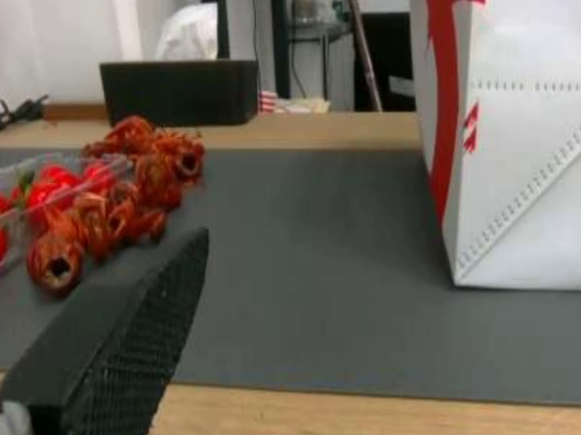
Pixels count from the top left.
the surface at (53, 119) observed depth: 89.3 cm
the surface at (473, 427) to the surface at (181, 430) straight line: 12.2 cm
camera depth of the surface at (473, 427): 18.0 cm
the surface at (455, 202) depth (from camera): 26.6 cm
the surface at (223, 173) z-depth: 53.2 cm
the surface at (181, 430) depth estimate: 20.4 cm
